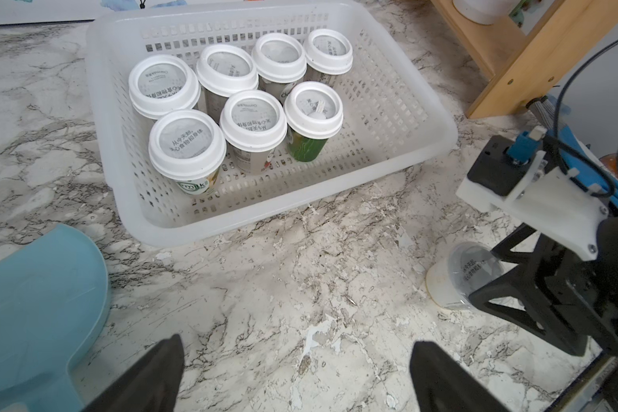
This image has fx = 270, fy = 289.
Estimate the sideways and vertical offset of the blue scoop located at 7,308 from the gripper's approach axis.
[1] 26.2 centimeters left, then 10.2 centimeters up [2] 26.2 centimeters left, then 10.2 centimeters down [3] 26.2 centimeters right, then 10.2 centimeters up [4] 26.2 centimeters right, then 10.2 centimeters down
2
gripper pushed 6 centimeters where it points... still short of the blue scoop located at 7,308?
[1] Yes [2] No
1
